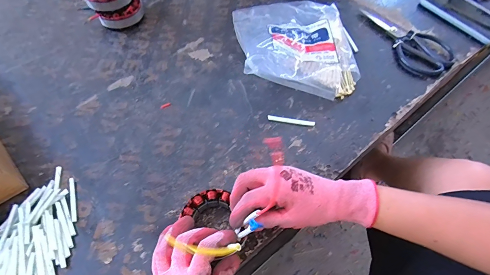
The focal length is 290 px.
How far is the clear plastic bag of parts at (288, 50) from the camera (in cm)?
50.8
